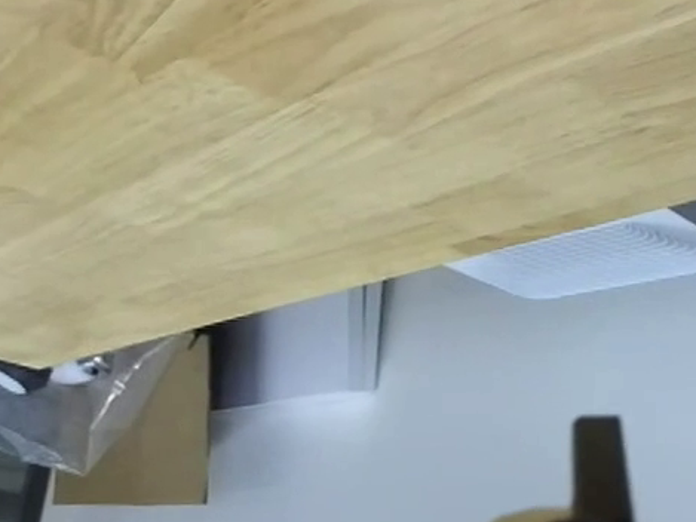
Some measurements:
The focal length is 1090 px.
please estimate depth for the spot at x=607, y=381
1.28 metres
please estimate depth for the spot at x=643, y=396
1.22 metres
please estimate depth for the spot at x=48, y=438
2.20 metres
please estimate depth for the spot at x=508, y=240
0.62 metres
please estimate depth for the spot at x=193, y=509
2.01 metres
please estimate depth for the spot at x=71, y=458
2.21 metres
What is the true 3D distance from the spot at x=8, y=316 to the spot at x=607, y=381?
0.66 metres
